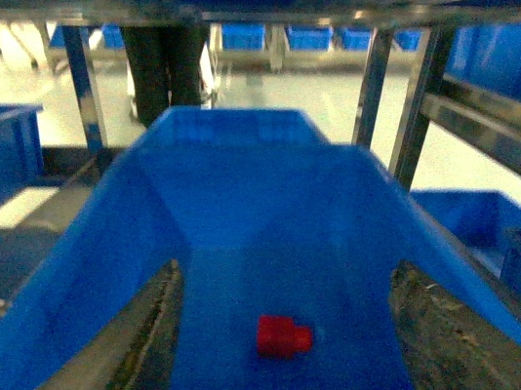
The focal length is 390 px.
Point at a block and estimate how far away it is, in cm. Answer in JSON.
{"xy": [283, 336], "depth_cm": 41.0}
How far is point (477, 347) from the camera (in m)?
0.07
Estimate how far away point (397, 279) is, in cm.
10.6
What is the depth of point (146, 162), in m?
0.53
